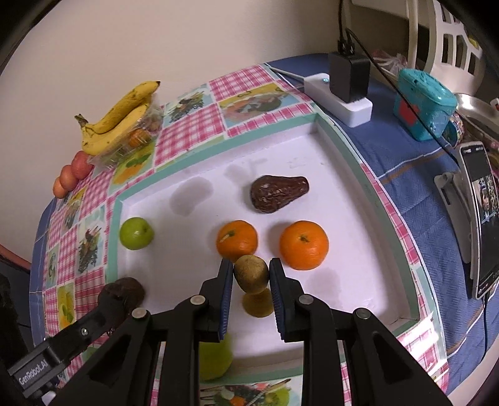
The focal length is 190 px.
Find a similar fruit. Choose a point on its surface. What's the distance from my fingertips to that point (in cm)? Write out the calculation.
Where the fingertips would meet: pixel (250, 267), depth ≈ 12.9 cm
Similar fruit: pixel (304, 243), depth ≈ 13.1 cm
Forward = object depth - fingertip depth = 13.1 - 12.9 = 0.2 cm
Right of the fingertips ≈ 3.8 cm
Down from the fingertips ≈ -1.6 cm
Total distance = √(forward² + right² + down²) = √(0.2² + 3.8² + (-1.6)²) = 4.1 cm
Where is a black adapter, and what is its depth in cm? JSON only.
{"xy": [349, 71], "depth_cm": 14.9}
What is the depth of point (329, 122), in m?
0.174
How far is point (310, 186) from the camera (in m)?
0.182
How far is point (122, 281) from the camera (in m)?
0.164
